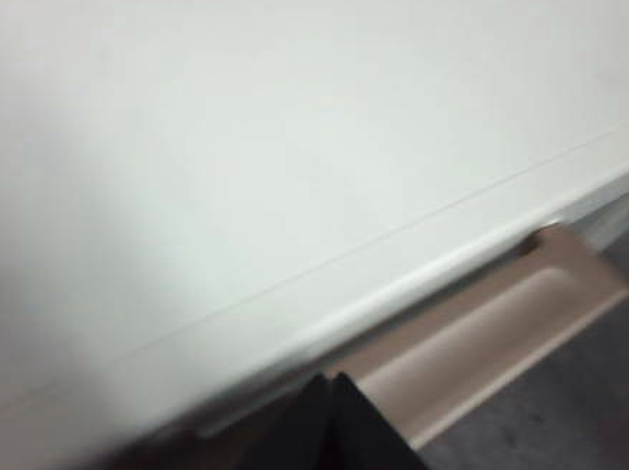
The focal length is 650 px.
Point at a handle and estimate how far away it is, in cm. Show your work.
Pixel: (444, 360)
Edge pixels: (453, 293), (514, 377)
Apparent size = sqrt((514 - 453)^2 + (377 - 293)^2) = 104 px
Actual size ≈ 2.4 cm
Distance = focal length * actual size / apparent size = 650 * 2.4 / 104 = 15.0 cm
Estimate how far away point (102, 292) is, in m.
0.119
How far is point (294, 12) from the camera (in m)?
0.180
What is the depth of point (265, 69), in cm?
16.4
